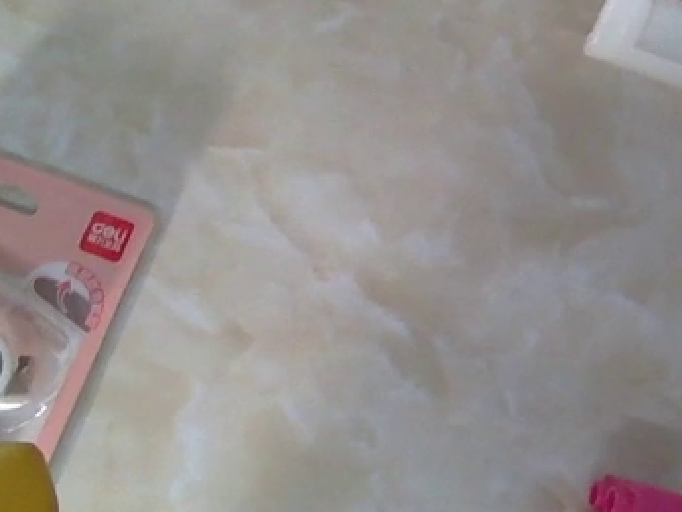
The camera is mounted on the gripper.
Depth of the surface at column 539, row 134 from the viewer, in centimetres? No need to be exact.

about 29 centimetres

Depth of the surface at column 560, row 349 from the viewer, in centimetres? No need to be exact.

about 27 centimetres

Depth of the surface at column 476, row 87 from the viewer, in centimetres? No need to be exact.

about 29 centimetres

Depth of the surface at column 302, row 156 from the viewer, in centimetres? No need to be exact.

about 29 centimetres

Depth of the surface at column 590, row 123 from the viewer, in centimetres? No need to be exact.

about 29 centimetres

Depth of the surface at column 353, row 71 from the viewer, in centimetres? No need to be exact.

about 29 centimetres

